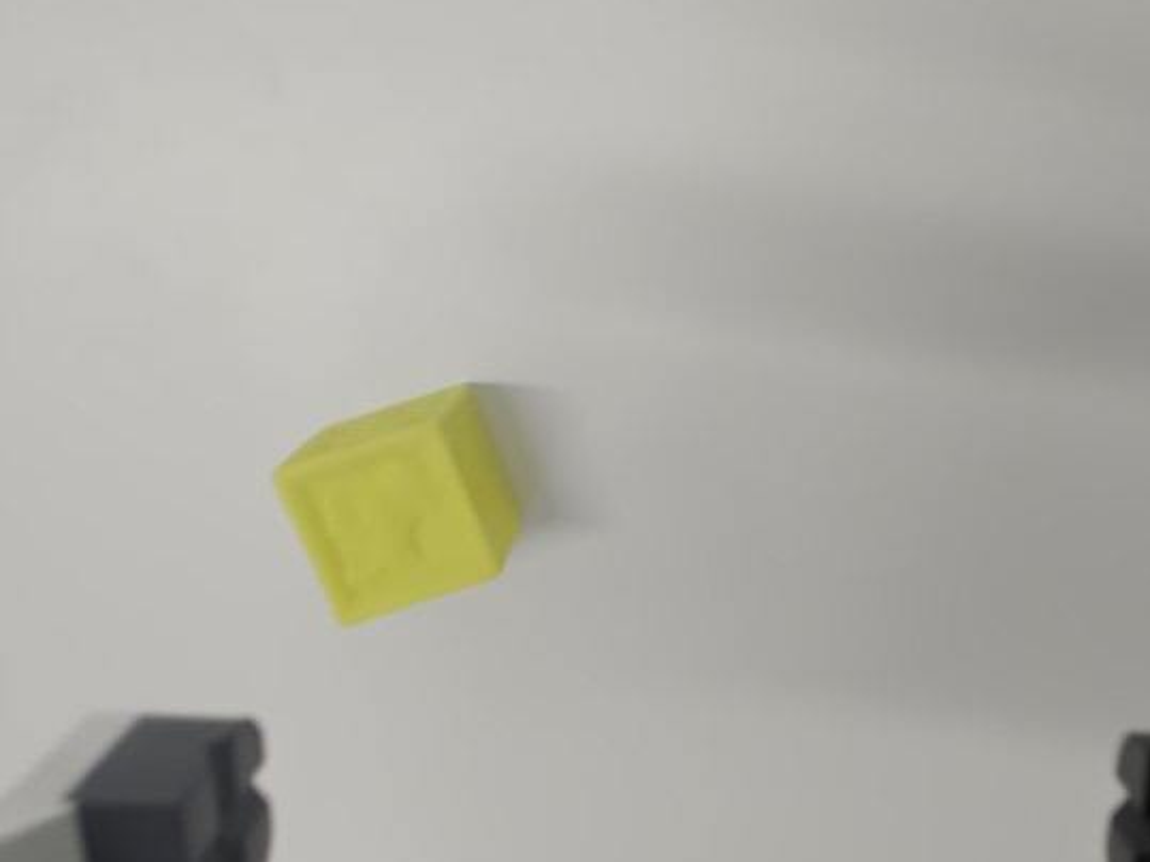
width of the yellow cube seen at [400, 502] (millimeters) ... 71
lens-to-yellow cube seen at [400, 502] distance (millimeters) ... 331
